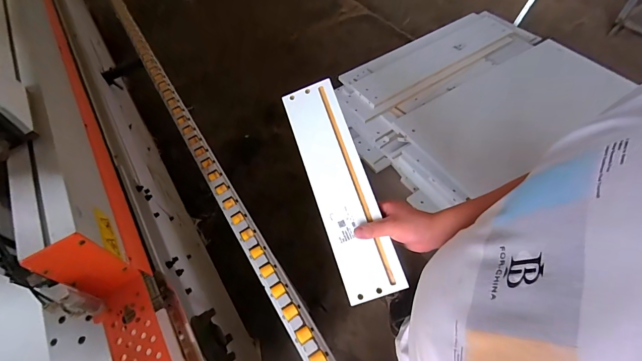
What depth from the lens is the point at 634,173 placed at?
0.688 feet

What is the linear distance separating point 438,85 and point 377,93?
0.240 m

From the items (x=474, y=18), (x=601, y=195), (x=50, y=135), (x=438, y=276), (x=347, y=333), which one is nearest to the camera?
(x=601, y=195)

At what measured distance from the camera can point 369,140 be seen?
1375mm

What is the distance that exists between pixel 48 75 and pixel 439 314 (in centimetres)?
97.4

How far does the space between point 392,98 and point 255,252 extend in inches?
31.77

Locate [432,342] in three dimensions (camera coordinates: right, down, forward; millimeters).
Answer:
(114, 166, 334)

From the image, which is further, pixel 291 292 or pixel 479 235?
pixel 291 292

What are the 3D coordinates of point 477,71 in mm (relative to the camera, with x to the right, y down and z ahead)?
(615, -427, 1279)

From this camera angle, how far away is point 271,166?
1878 millimetres

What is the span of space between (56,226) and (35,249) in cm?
3.8

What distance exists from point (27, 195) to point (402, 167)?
100.8cm

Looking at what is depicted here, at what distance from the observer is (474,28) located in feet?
4.520

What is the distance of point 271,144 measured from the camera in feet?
6.450

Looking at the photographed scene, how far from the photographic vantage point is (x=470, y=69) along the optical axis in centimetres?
128.6

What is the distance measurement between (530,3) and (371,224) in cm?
160.5

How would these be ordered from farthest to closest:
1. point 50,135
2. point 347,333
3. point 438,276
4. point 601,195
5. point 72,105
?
point 347,333 → point 72,105 → point 50,135 → point 438,276 → point 601,195

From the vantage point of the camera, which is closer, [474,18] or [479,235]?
[479,235]

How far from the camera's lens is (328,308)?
1287 millimetres

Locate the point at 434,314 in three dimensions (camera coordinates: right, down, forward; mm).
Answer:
(119, 140, 342)

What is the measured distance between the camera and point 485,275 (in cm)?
29.5

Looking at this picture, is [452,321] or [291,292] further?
[291,292]

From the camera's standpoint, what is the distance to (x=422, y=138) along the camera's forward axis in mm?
1134
